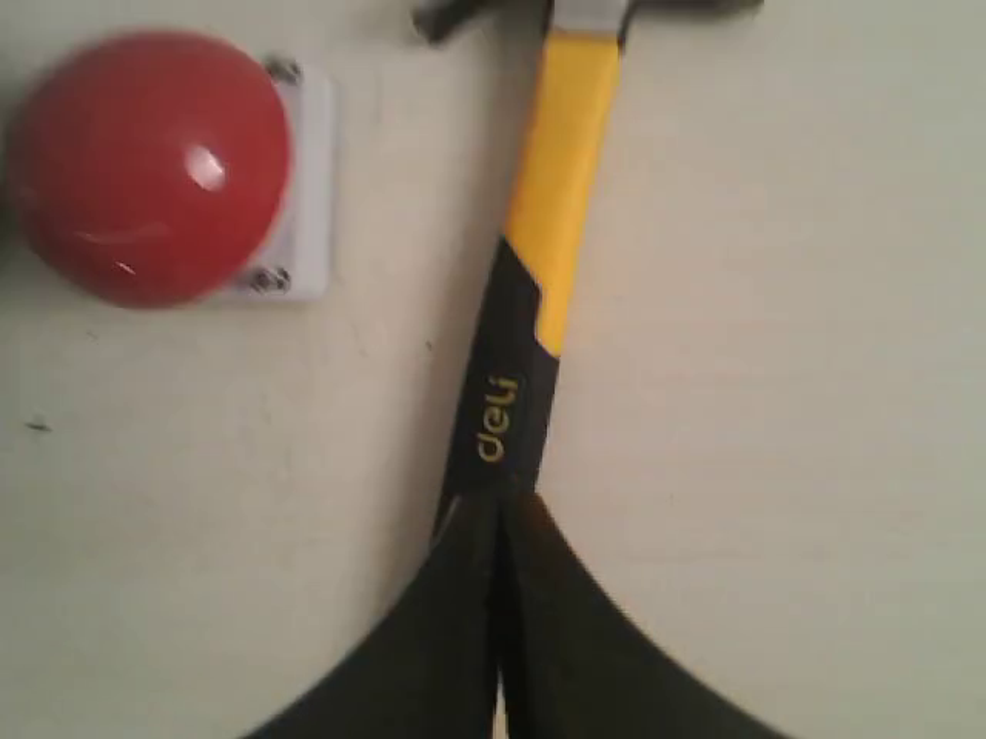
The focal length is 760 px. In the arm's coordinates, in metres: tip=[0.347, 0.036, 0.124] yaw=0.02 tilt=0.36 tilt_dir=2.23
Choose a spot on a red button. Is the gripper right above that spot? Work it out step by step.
Red button: pixel (150, 168)
Going straight down, the gripper lands at: (580, 409)
Gap right in the picture ≈ -0.124 m
Gap up in the picture ≈ 0.075 m
Picture right, in the arm's axes = (cos(yaw), sin(yaw)) = (cos(0.02), sin(0.02)) = (1.000, 0.020)
Picture up, in the arm's axes = (-sin(yaw), cos(yaw)) = (-0.020, 1.000)
Move = gap right * picture right + gap up * picture up = -0.124 * (1.000, 0.020) + 0.075 * (-0.020, 1.000) = (-0.126, 0.073) m
New position = tip + move = (0.347, 0.036) + (-0.126, 0.073) = (0.221, 0.109) m
Length of the move = sqrt((-0.126)^2 + 0.073^2) = 0.146 m
Lined up (within 0.02 m)? 0.146 >= 0.02, so no
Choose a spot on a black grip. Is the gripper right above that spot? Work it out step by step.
Black grip: pixel (503, 417)
Going straight down, the gripper lands at: (580, 409)
Gap right in the picture ≈ -0.023 m
Gap up in the picture ≈ -0.001 m
Picture right, in the arm's axes = (cos(yaw), sin(yaw)) = (cos(0.02), sin(0.02)) = (1.000, 0.020)
Picture up, in the arm's axes = (-sin(yaw), cos(yaw)) = (-0.020, 1.000)
Move = gap right * picture right + gap up * picture up = -0.023 * (1.000, 0.020) + (-0.001) * (-0.020, 1.000) = (-0.023, -0.001) m
New position = tip + move = (0.347, 0.036) + (-0.023, -0.001) = (0.324, 0.035) m
Length of the move = sqrt((-0.023)^2 + (-0.001)^2) = 0.023 m
Lined up (within 0.02 m)? 0.023 >= 0.02, so no
